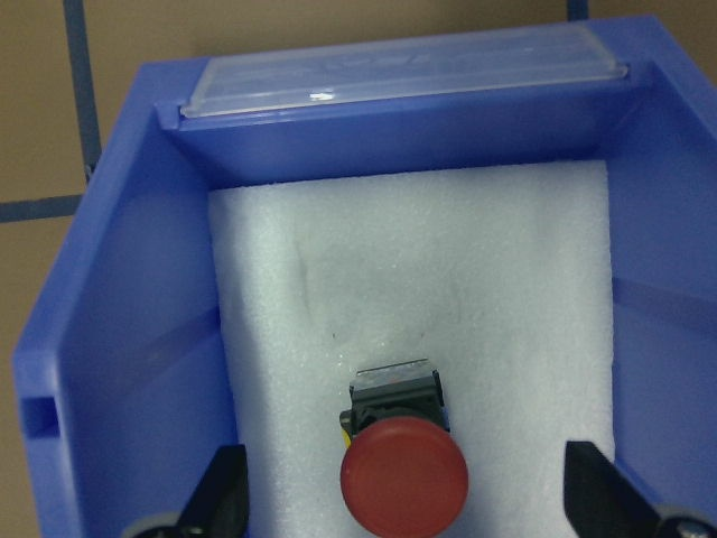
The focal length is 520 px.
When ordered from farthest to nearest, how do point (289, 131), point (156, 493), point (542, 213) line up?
point (542, 213), point (289, 131), point (156, 493)

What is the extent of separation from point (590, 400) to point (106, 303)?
0.20m

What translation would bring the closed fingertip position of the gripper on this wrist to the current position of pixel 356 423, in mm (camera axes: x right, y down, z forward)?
(-14, -3, 25)

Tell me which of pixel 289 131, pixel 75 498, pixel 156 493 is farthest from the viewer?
pixel 289 131

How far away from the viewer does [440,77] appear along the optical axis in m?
0.18

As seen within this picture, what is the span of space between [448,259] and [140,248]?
0.403 feet

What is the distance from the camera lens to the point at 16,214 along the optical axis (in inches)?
10.18

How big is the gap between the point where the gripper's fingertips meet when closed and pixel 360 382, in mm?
63

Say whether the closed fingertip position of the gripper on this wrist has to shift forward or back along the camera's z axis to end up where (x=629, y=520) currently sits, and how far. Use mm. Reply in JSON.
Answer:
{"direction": "back", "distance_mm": 50}

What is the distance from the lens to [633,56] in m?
0.18

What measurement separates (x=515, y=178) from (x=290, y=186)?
0.10 m

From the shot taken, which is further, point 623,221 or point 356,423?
point 623,221

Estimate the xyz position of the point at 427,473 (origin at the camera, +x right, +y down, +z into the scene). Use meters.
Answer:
(0.019, 0.059, 0.152)

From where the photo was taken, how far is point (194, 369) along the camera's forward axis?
0.665 feet

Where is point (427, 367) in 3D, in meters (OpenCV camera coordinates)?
(0.029, 0.042, 0.226)

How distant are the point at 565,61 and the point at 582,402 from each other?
0.466 ft

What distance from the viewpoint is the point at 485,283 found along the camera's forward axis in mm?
225

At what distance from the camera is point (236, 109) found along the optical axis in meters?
0.19

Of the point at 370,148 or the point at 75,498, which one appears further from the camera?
the point at 370,148

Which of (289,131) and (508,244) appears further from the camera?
(508,244)

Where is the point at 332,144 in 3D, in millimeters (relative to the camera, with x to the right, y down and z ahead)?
(-11, -49, 202)

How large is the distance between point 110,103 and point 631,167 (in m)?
0.23

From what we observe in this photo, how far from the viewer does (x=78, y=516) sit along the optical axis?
0.422 ft

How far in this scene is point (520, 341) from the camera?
227mm

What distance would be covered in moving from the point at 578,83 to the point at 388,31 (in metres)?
0.10

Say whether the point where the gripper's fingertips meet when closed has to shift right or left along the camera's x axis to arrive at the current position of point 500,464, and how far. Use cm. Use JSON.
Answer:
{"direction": "right", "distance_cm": 4.9}

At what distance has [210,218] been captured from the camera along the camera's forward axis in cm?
22.7
